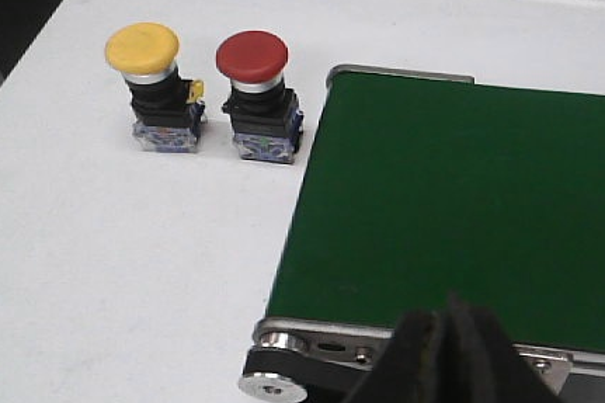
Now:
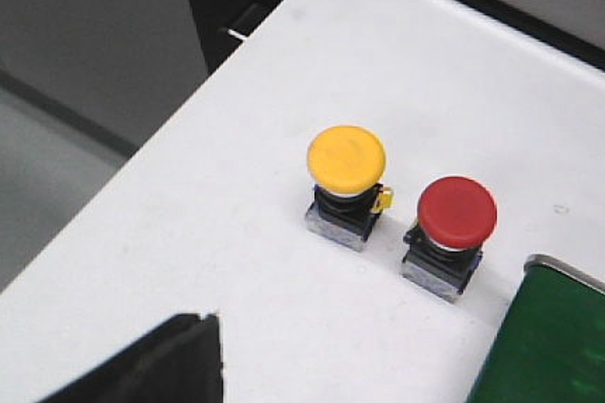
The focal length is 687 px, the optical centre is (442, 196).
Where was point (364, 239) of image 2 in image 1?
[194, 135]
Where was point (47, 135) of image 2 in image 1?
out of view
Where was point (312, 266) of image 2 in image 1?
[155, 175]
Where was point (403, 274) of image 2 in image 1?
[241, 157]
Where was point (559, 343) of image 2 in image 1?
[367, 120]
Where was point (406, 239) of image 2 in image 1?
[227, 112]
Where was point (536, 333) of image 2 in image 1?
[347, 119]
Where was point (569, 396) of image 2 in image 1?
[386, 152]
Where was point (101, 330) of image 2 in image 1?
out of view
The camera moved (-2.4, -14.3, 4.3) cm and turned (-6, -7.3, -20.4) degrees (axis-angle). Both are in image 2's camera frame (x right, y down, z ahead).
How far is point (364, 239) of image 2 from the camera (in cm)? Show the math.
Match in image 1: (194, 135)
Lens distortion: small
Corrected for the turn = (194, 135) rotated by (6, 7.3, 20.4) degrees = (332, -1)
Shift in y = -1 - 239 = -240 px
Pixels from centre = -1 - 196 = -197 px
Depth = (focal length · move down - pixels from centre · move ahead) / shift = (687 · (-14.3) - (-197) · 4.3) / (-240) = (-9824.1 - (-847.1)) / (-240) = -8977 / (-240) = 37.4 cm
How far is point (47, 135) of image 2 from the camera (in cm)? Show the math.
Match in image 1: out of view, so can't triangulate
Depth ≈ 124.2 cm
